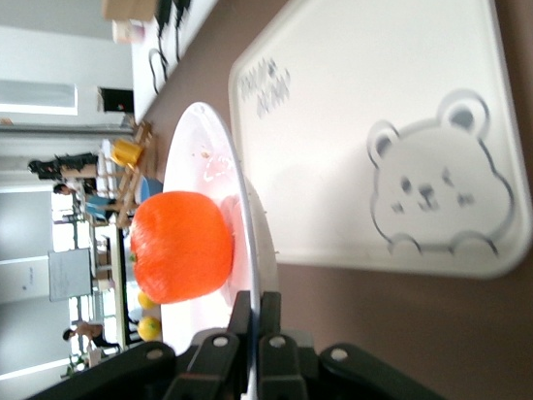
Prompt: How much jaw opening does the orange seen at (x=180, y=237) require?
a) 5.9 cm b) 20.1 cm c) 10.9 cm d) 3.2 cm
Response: a

